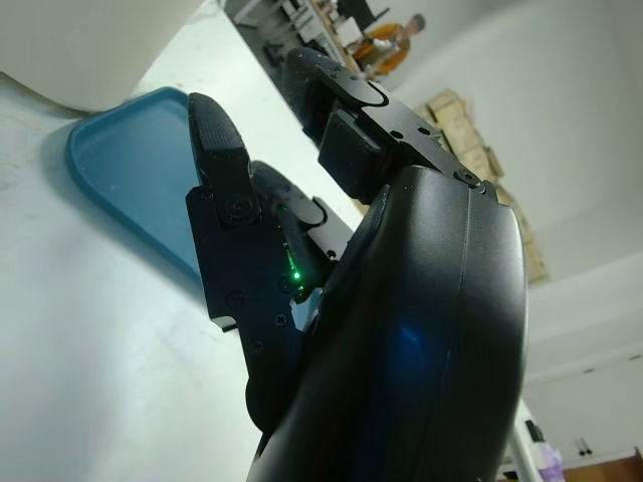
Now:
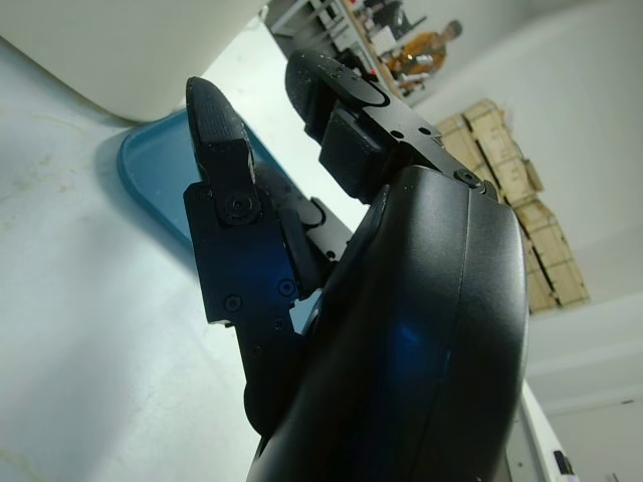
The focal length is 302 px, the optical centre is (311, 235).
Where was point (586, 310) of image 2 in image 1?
[546, 288]
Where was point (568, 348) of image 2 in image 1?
[532, 324]
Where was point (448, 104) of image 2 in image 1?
[413, 95]
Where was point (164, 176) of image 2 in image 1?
[119, 169]
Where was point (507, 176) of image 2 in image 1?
[471, 164]
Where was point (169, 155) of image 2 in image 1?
[124, 147]
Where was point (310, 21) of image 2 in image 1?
[274, 11]
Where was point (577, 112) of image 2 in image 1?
[533, 101]
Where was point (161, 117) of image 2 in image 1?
[112, 108]
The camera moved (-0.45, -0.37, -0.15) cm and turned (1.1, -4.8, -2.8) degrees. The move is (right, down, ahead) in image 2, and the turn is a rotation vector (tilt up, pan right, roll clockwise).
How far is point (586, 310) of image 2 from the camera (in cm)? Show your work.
Same point in image 1: (546, 288)
Lens distortion: small
Corrected for the turn = (546, 288) rotated by (-1.1, 4.8, 2.8) degrees = (587, 311)
Parallax in x = 587 - 586 = 1 px, too small to triangulate
Depth by eye ≈ 325.3 cm
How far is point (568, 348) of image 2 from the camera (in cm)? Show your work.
Same point in image 1: (532, 324)
Lens distortion: small
Corrected for the turn = (532, 324) rotated by (-1.1, 4.8, 2.8) degrees = (570, 349)
Parallax in x = 570 - 568 = 2 px, too small to triangulate
Depth by eye ≈ 331.4 cm
